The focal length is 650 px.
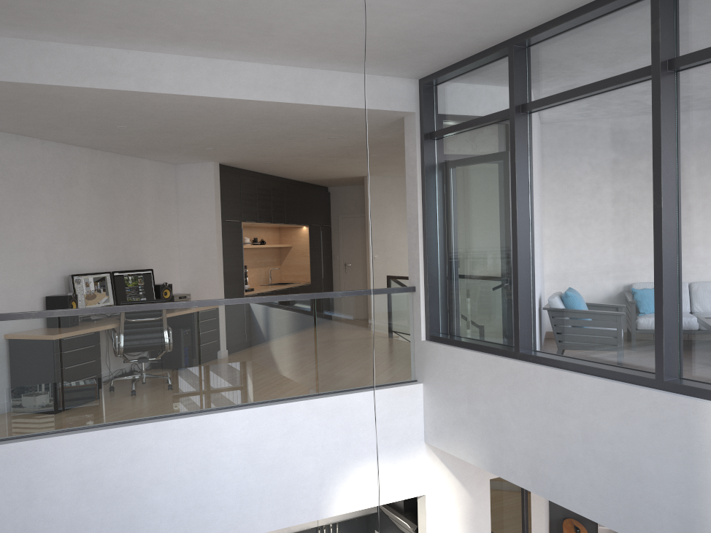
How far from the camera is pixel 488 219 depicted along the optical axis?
17.5 feet

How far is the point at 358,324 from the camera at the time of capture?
5.81 m

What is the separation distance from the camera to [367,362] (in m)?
5.86

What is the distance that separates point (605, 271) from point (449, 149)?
79.3 inches

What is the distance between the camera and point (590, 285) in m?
4.39

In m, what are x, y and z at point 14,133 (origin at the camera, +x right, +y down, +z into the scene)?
(-3.35, -1.30, 6.35)

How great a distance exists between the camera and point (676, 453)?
3.66 metres

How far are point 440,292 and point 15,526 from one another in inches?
151

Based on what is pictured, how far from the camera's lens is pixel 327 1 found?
3979 millimetres

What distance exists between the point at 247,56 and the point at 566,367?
10.9 feet

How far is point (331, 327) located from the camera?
569 cm

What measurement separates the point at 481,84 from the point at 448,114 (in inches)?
19.5

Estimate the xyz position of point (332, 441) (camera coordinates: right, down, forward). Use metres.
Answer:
(-0.20, 1.52, 5.60)

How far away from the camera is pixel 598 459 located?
4.17m

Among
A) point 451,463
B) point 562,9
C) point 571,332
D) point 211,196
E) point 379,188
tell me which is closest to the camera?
point 562,9

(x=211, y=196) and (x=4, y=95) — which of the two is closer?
(x=4, y=95)

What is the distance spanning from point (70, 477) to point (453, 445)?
306cm

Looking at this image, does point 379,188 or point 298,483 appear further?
point 379,188

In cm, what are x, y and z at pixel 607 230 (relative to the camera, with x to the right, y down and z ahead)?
(165, -24, 424)

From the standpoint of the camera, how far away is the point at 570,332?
4569 mm

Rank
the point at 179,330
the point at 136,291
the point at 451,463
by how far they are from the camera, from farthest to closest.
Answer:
1. the point at 136,291
2. the point at 451,463
3. the point at 179,330

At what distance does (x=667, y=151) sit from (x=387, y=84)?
272cm

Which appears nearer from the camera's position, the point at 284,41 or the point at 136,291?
the point at 284,41
